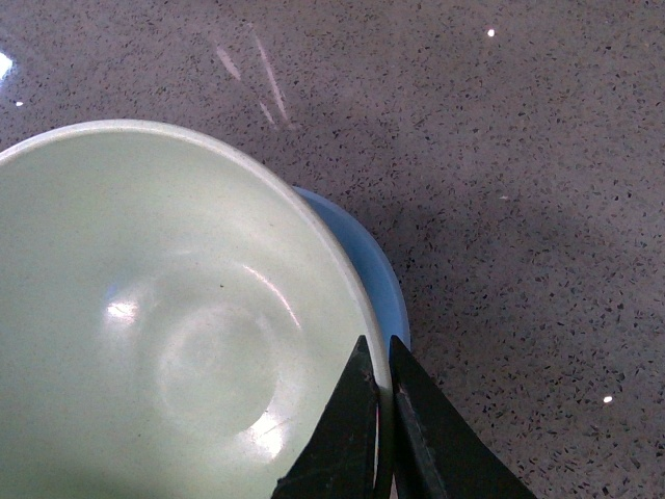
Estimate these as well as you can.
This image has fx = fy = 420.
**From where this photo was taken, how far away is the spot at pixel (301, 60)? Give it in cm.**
24.8 centimetres

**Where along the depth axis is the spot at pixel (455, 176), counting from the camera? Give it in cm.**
21.1 centimetres

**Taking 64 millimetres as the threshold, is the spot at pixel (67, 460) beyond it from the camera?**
yes

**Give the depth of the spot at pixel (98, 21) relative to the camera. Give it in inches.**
11.3 inches

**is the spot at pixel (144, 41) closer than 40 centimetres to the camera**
yes

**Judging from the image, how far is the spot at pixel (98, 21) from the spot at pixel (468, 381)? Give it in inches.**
13.1 inches

